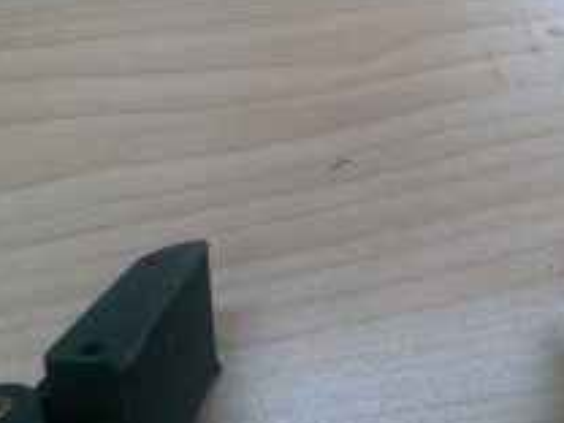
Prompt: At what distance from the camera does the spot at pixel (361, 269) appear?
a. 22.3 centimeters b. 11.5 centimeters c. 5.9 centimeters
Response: b

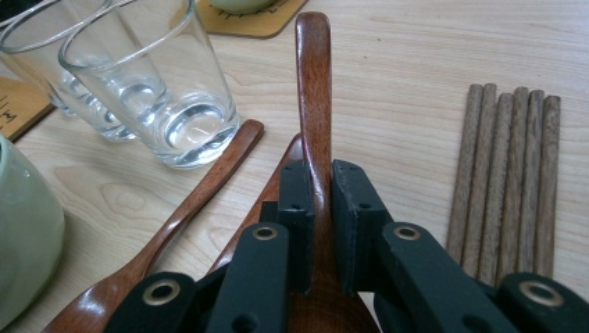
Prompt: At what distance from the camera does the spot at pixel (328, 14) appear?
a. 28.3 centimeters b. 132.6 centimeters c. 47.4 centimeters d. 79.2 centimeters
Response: a

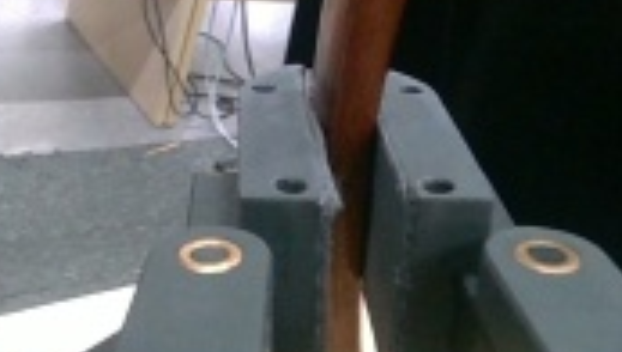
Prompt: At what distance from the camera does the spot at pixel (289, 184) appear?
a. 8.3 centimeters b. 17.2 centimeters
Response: a

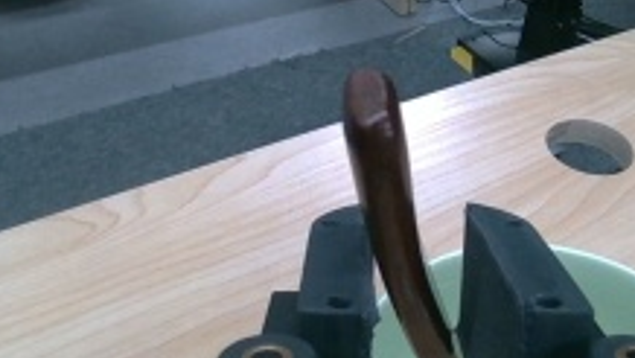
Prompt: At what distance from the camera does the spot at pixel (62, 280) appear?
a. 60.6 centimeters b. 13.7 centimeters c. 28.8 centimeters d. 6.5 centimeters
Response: c

